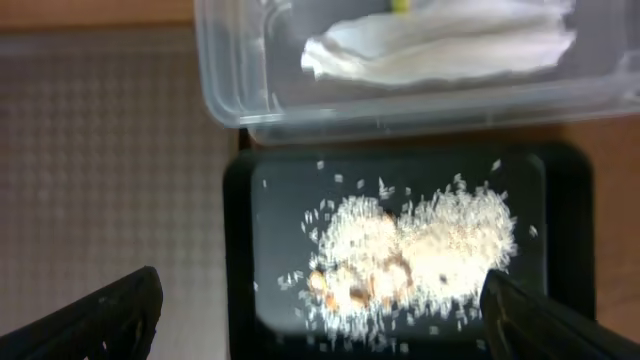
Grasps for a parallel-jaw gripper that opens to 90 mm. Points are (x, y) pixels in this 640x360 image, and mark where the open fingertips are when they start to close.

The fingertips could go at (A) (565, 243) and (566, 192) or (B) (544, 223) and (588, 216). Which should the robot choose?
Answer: B

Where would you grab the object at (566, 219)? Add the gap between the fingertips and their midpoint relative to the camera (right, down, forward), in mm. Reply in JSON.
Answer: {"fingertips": [[536, 222], [596, 202]], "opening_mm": 47, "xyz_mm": [197, 27, 254]}

